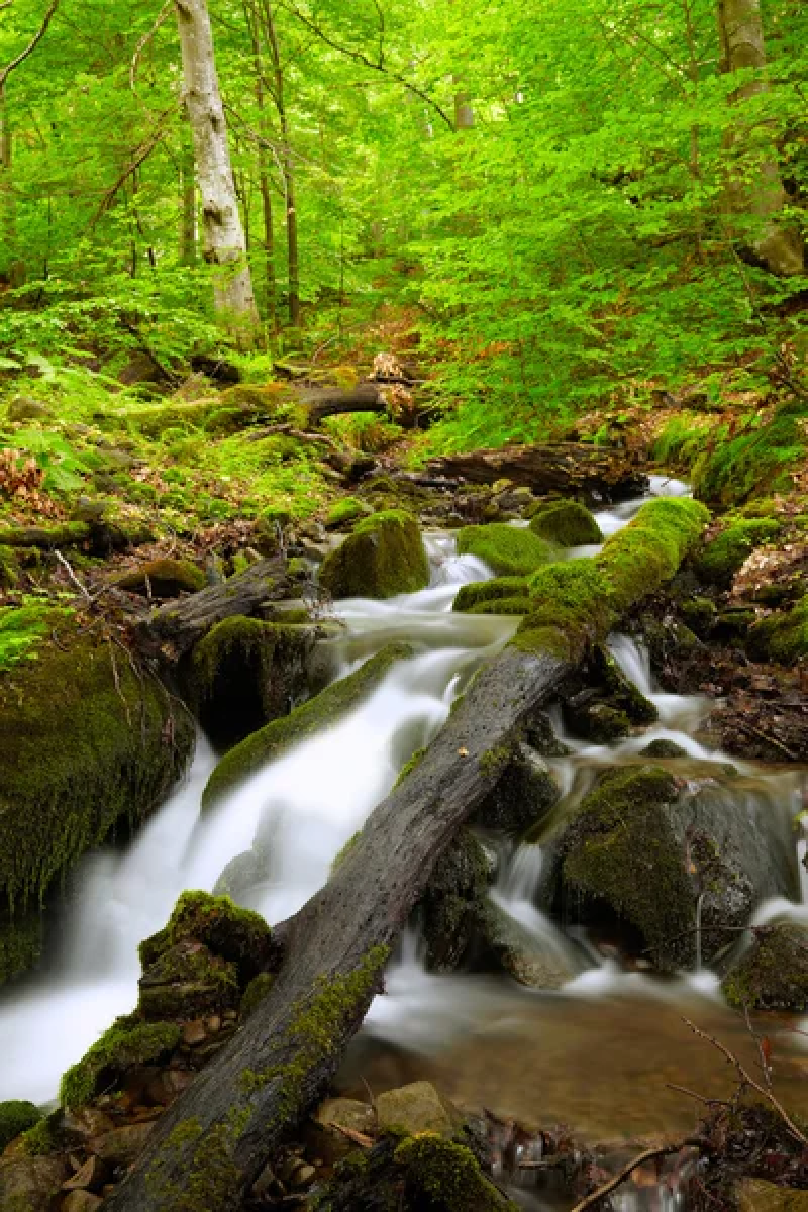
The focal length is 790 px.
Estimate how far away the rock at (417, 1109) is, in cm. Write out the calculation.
Opposite edges: (374, 1113), (460, 1119)
Physical span ≈ 25.7 cm
Span in pixels = √((460 - 374)² + (1119 - 1113)²) = 86 px
Depth = focal length · physical span / span in pixels = 790 · 25.7 / 86 = 236.1 cm
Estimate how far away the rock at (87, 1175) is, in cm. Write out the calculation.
Opposite edges: (99, 1157), (66, 1191)
Physical span ≈ 13.1 cm
Span in pixels = √((99 - 66)² + (1191 - 1157)²) = 47 px
Depth = focal length · physical span / span in pixels = 790 · 13.1 / 47 = 220.2 cm
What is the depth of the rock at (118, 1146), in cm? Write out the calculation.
Opposite edges: (92, 1153), (155, 1123)
Physical span ≈ 20.1 cm
Span in pixels = √((155 - 92)² + (1153 - 1123)²) = 70 px
Depth = focal length · physical span / span in pixels = 790 · 20.1 / 70 = 226.8 cm
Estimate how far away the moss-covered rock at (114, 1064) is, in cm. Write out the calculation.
Opposite edges: (58, 1097), (179, 1026)
Physical span ≈ 44.5 cm
Span in pixels = √((179 - 58)² + (1097 - 1026)²) = 140 px
Depth = focal length · physical span / span in pixels = 790 · 44.5 / 140 = 251.1 cm
